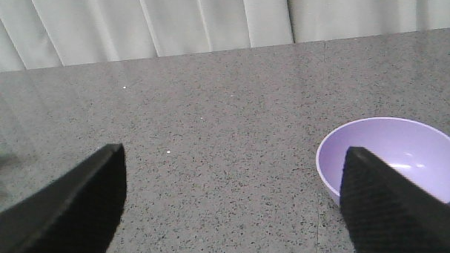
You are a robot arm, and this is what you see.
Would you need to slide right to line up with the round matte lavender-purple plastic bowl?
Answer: Yes.
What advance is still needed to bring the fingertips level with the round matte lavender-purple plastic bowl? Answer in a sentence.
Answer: To be level with the round matte lavender-purple plastic bowl, the gripper must still advance 0.238 m.
